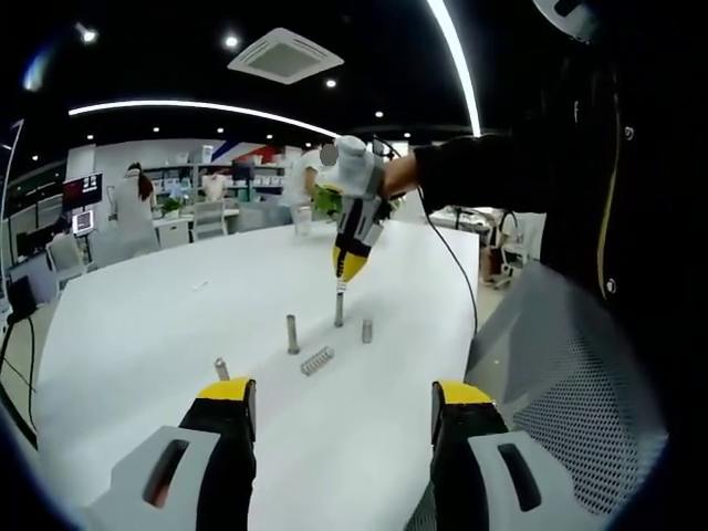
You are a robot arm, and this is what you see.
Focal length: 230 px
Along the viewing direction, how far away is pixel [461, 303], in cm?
48.3
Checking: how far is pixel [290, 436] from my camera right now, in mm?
184
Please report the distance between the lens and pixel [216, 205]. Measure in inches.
105.3
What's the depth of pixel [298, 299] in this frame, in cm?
47.8
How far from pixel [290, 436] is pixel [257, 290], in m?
0.381
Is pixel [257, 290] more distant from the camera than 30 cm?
Yes
